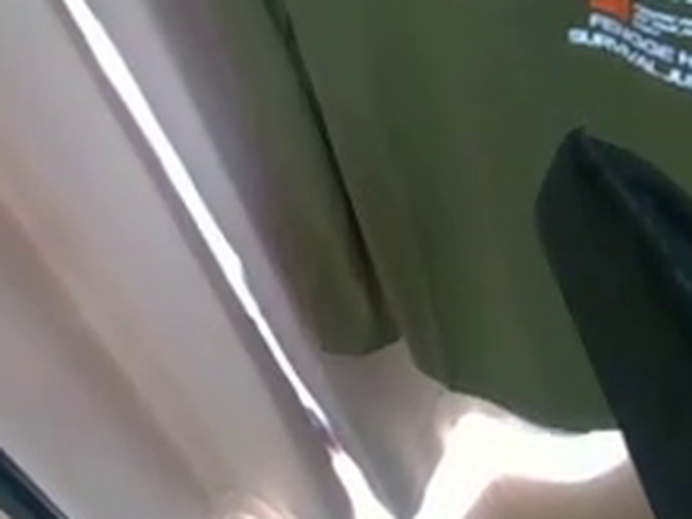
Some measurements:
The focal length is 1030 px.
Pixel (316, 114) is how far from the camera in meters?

0.601 m

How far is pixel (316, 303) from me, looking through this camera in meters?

0.733 m

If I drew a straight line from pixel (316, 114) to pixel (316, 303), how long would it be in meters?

0.175 m

